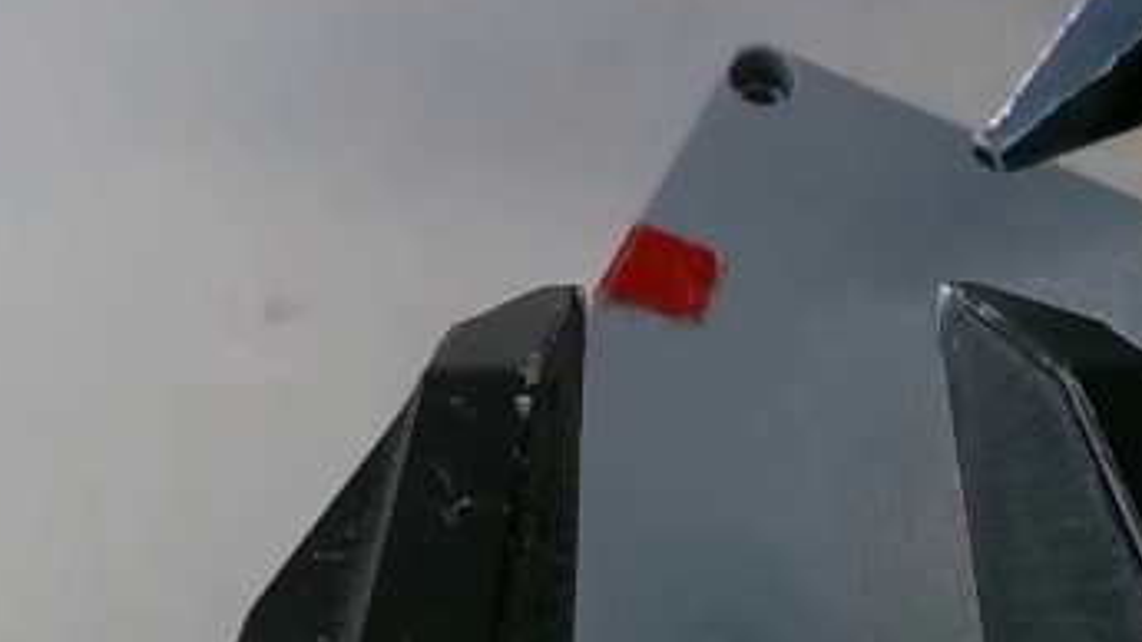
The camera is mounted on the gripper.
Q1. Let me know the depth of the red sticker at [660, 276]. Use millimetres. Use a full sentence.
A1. The red sticker at [660, 276] sits 138 millimetres from the camera.

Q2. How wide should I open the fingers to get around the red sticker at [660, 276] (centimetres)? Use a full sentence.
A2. The width of the red sticker at [660, 276] is 1.1 centimetres.

